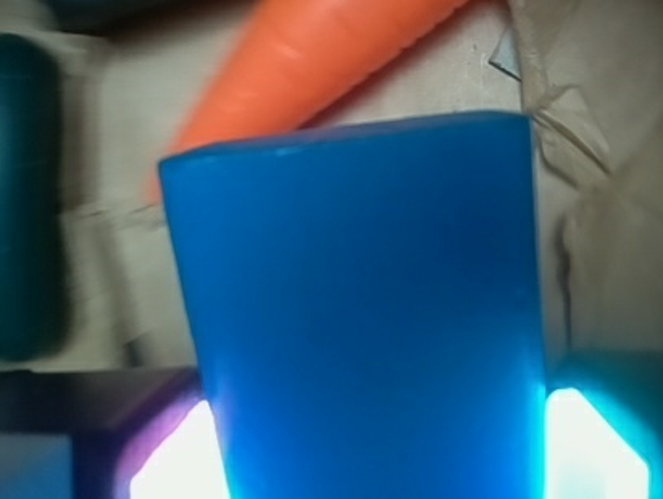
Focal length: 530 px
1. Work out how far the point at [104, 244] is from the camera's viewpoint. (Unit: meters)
0.118 m
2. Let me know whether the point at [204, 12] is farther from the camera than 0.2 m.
no
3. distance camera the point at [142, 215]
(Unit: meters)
0.118 m
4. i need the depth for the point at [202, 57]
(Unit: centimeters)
11.1 cm
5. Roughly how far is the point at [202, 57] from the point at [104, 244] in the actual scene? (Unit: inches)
1.8 in
